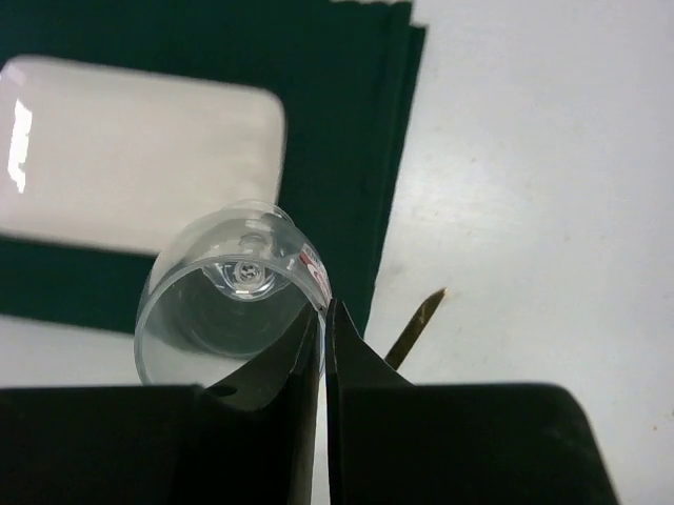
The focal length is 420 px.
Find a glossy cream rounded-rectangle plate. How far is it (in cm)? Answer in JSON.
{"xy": [116, 155], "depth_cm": 37.7}
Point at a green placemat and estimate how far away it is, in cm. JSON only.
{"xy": [340, 62], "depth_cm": 39.7}
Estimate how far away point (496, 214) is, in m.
0.416
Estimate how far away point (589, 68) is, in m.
0.423
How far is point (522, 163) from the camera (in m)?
0.418
